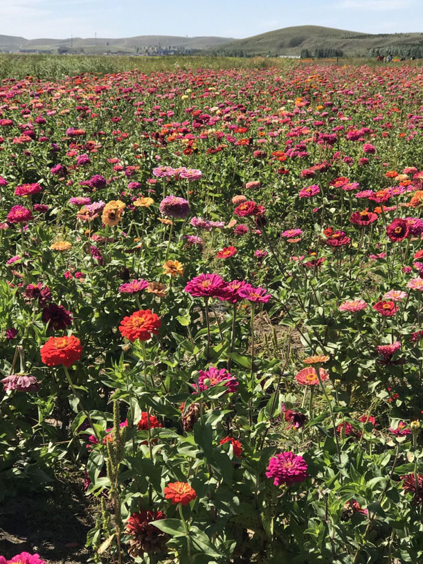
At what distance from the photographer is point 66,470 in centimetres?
308

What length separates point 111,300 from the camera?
11.6 feet

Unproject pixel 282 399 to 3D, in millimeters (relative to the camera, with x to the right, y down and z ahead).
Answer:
(336, 557, 2520)

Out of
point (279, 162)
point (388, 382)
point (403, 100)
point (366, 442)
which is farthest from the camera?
point (403, 100)

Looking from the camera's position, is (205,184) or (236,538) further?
(205,184)

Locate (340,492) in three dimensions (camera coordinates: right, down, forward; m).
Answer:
(0.48, 0.79, 1.97)

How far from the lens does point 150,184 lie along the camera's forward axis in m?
6.78

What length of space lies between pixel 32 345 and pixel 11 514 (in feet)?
2.91

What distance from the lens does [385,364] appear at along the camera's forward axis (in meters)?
3.01

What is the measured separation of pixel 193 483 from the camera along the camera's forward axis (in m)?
1.86

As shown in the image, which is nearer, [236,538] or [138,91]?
[236,538]

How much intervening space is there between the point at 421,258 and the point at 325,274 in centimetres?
90

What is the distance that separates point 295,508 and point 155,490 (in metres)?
0.56

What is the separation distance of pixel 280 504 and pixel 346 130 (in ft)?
26.9

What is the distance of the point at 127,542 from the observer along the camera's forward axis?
2233mm

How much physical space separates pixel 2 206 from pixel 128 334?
4.14 m

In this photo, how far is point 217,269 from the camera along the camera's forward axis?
536cm

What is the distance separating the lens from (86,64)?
21.0m

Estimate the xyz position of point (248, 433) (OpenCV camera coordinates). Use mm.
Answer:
(167, 688, 2418)

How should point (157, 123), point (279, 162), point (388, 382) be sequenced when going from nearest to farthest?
1. point (388, 382)
2. point (279, 162)
3. point (157, 123)

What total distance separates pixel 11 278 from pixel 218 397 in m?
2.42

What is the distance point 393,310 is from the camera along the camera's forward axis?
2958 mm

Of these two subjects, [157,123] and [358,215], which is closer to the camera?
[358,215]
